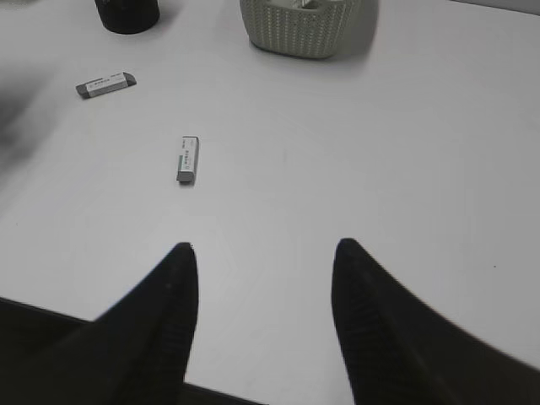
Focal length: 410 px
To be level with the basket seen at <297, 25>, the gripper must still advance 40.8 cm.
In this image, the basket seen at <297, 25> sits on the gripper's right.
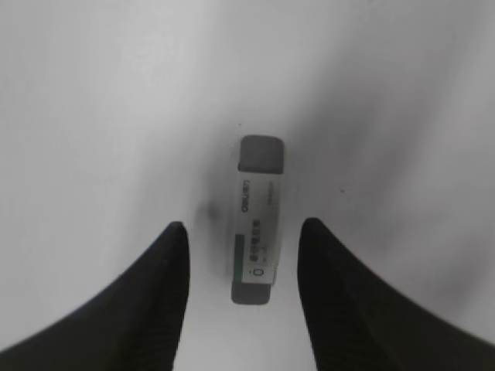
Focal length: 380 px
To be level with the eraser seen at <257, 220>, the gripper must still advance 1.3 cm.
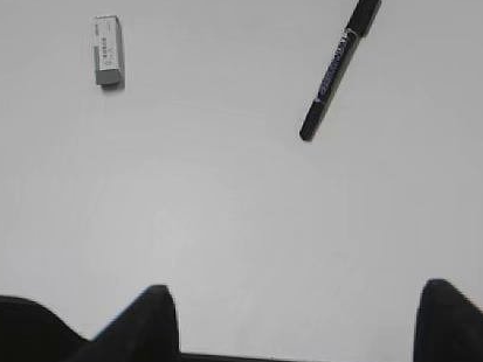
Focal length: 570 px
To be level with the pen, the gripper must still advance 29.1 cm.
